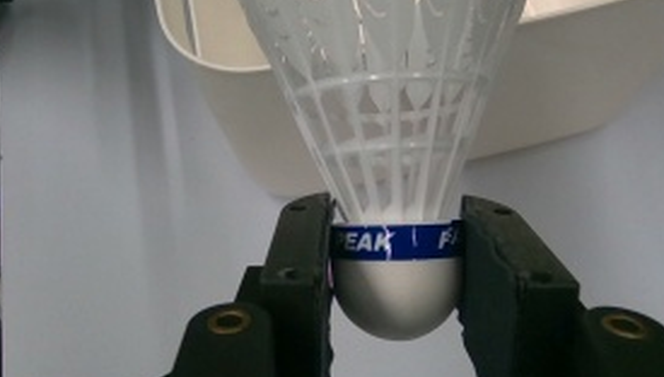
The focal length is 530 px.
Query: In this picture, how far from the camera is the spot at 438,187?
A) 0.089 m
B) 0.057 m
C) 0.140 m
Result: A
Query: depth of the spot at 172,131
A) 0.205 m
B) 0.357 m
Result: B
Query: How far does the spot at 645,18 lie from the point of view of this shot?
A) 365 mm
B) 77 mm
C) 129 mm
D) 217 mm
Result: D
